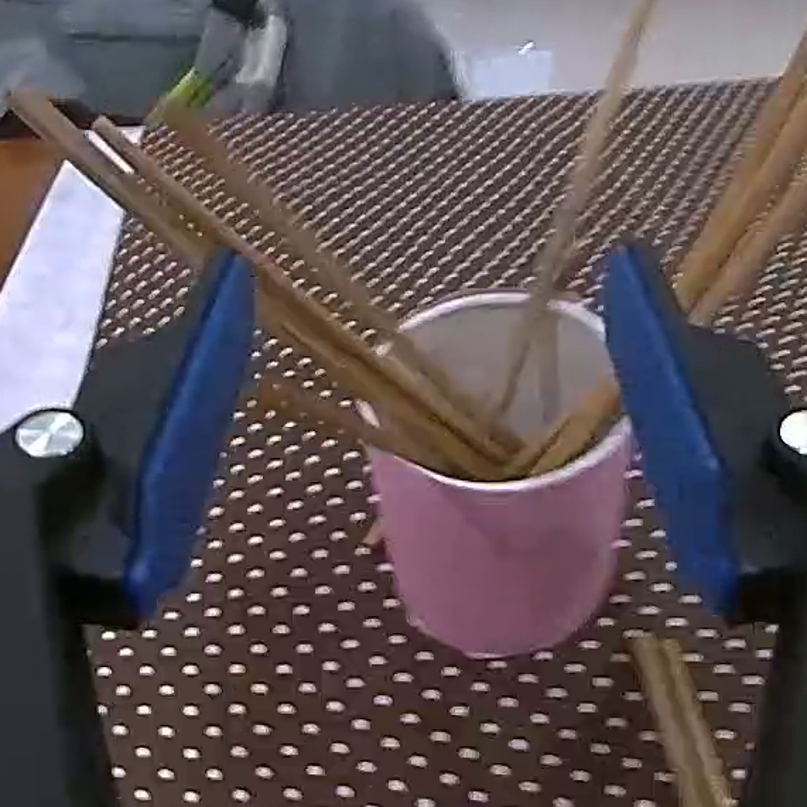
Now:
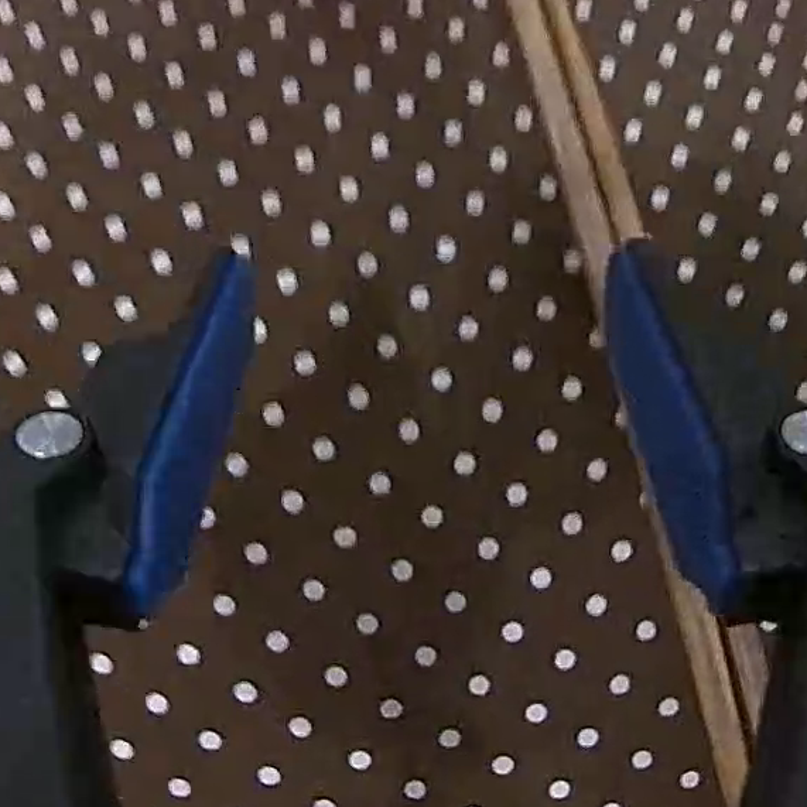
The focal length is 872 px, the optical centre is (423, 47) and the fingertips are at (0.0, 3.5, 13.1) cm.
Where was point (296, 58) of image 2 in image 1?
[492, 707]
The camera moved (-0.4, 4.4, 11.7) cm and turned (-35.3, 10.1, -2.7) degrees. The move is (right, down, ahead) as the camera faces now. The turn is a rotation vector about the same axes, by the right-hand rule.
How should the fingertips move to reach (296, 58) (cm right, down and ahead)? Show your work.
In image 1: (492, 707)
Lens distortion: too large to triangulate
Depth by eye ≈ 19.2 cm
Right of the camera = (x - centre x) * depth / focal length = (296 - 423) * 19.2 / 872 = -2.8 cm
Down from the camera = (y - centre y) * depth / focal length = (58 - 47) * 19.2 / 872 = 0.2 cm
Offset = (right, down, depth) - fingertips = (-2.8, 0.2, 19.2) - (0.0, 3.5, 13.1) = (-2.8, -3.3, 6.1) cm
Between the fingers? no
